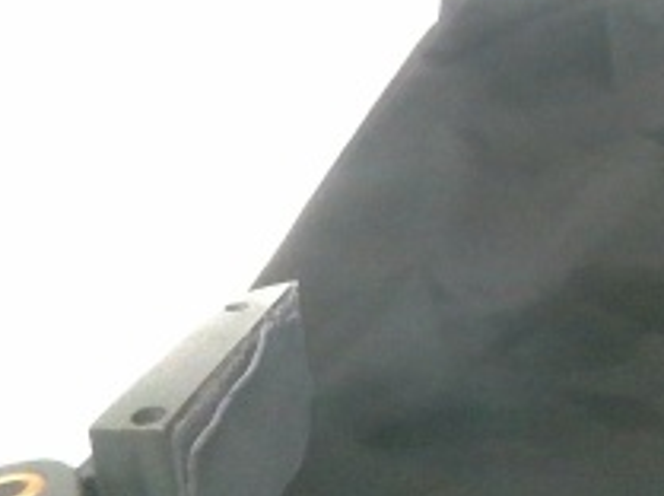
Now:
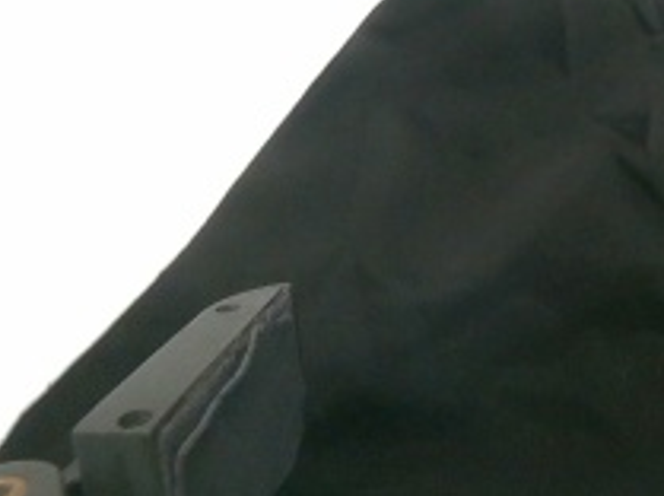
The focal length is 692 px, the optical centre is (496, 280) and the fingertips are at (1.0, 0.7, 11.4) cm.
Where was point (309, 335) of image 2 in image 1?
[383, 344]
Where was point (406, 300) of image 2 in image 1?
[475, 309]
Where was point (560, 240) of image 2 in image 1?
[616, 249]
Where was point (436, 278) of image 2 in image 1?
[502, 288]
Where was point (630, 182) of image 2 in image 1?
out of view
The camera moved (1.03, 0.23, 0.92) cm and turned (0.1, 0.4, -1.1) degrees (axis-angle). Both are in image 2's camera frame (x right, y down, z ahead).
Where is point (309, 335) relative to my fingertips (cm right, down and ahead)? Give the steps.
Match in image 1: (383, 344)
Lens distortion: small
Without the rotation = (383, 344) rotated by (-0.1, -0.4, 1.1) degrees = (377, 343)
Disparity in x = 377 - 309 = 68 px
Pixels from centre = 377 - 496 = -119 px
Depth = (focal length · move right - pixels from centre · move ahead) / disparity = (692 · 1.03 - (-119) · 0.92) / 68 = (712.76 - (-109.48)) / 68 = 822.24 / 68 = 12.1 cm
Right of the camera = (x - centre x) · depth / focal length = (309 - 496) · 12.1 / 692 = -3.3 cm
Down from the camera = (y - centre y) · depth / focal length = (335 - 280) · 12.1 / 692 = 1.0 cm
Offset = (right, down, depth) - fingertips = (-3.3, 1.0, 12.1) - (1.0, 0.7, 11.4) = (-4.3, 0.3, 0.7) cm
Between the fingers? maybe
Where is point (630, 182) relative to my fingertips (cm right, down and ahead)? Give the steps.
Match in image 1: out of view, so can't triangulate
Estimated depth ≈ 15.7 cm
Right of the camera = (x - centre x) · depth / focal length = (630 - 496) · 15.7 / 692 = 3.0 cm
Down from the camera = (y - centre y) · depth / focal length = (182 - 280) · 15.7 / 692 = -2.2 cm
Offset = (right, down, depth) - fingertips = (3.0, -2.2, 15.7) - (1.0, 0.7, 11.4) = (2.0, -2.9, 4.3) cm
Between the fingers? no
